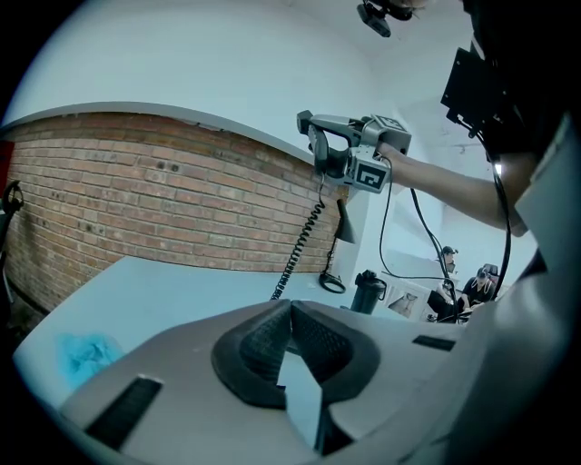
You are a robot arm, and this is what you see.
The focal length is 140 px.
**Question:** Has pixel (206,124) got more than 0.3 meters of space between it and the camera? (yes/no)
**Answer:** yes

